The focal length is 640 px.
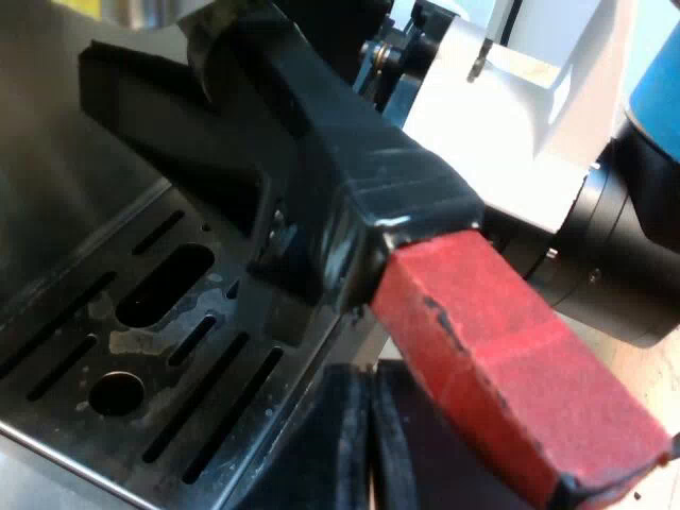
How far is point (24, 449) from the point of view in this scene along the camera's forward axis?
21.2 cm

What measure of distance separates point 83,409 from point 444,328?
0.567 ft

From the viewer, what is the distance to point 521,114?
0.174 m

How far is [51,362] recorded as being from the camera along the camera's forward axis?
0.774ft

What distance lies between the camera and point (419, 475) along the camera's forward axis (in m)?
0.080

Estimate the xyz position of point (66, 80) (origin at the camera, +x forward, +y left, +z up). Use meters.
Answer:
(0.231, 0.100, 0.068)

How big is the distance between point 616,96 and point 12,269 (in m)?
0.212

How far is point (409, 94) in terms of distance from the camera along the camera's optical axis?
0.172m

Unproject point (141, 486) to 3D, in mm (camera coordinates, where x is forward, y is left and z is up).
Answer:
(210, 67, -70)

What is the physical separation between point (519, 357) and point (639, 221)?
0.107 meters

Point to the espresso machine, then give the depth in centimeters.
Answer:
[53, 180], 24.5 centimeters

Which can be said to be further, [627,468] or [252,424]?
[252,424]

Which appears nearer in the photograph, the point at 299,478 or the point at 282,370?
the point at 299,478

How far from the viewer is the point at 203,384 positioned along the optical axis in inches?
9.56

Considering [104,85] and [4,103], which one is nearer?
[104,85]

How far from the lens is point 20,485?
20.6 cm

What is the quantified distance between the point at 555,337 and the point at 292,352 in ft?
0.571

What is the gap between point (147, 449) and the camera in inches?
8.64

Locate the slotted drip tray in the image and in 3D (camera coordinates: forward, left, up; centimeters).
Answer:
(116,350), at (24.6, 8.8, -3.0)
